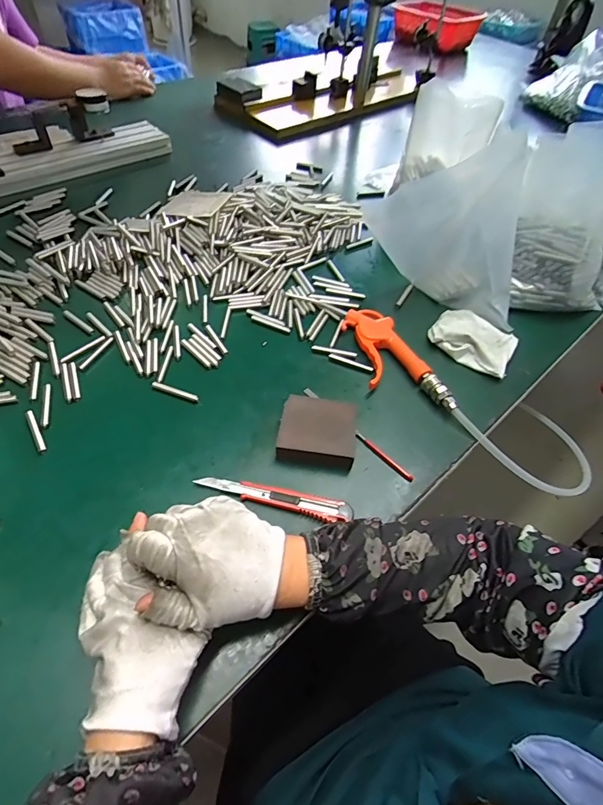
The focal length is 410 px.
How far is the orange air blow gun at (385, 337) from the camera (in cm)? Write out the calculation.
Edges: (366, 309), (451, 413)
Actual size across the view ≈ 16.6 cm
Size in pixels = √((451 − 366)² + (413 − 309)²) = 134 px
Distance = focal length × actual size ÷ size in pixels = 410 × 16.6 ÷ 134 = 50.8 cm
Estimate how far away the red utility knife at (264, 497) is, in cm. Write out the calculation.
Edges: (194, 480), (352, 515)
Actual size across the view ≈ 15.8 cm
Size in pixels = √((352 − 194)² + (515 − 480)²) = 162 px
Distance = focal length × actual size ÷ size in pixels = 410 × 15.8 ÷ 162 = 40.0 cm
